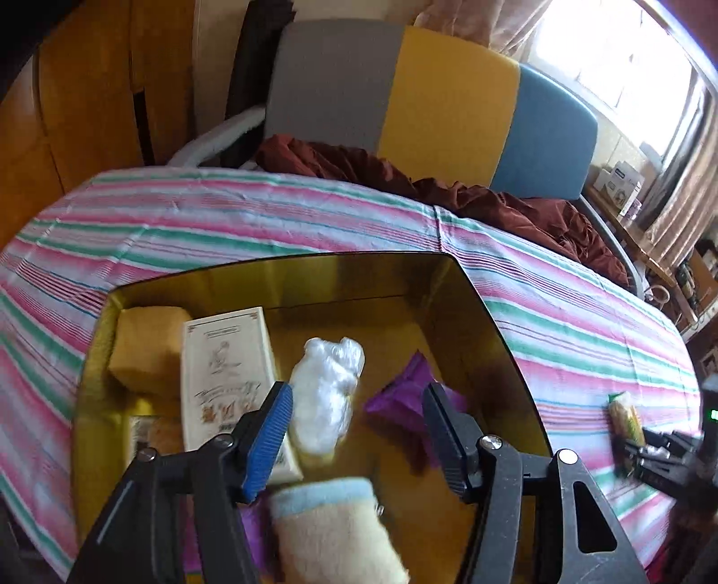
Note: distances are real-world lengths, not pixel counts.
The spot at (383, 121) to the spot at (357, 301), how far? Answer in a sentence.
The distance separating the spot at (383, 121) and the spot at (357, 301) is roughly 70.8 cm.
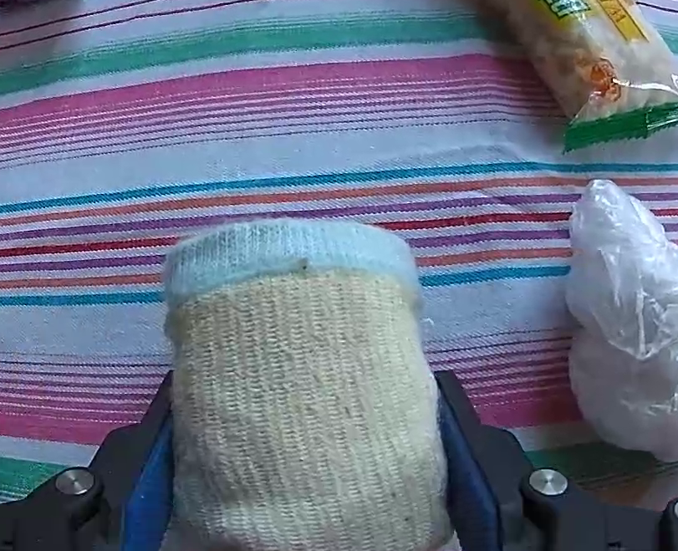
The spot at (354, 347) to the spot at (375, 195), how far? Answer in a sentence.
The distance separating the spot at (354, 347) and the spot at (375, 195) is roughly 6.0 cm.
